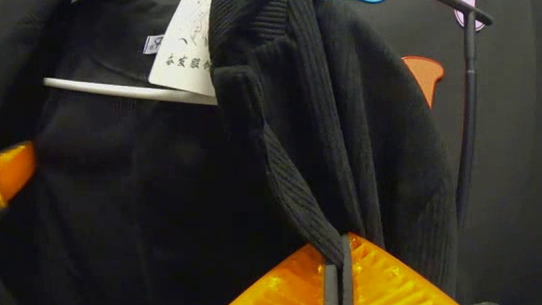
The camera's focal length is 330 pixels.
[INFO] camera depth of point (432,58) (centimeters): 83.6
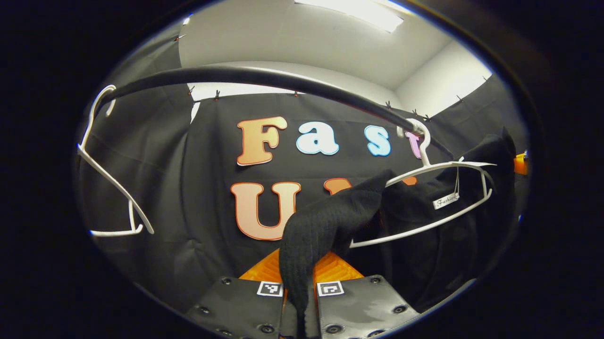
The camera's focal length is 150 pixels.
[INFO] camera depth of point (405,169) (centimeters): 76.6
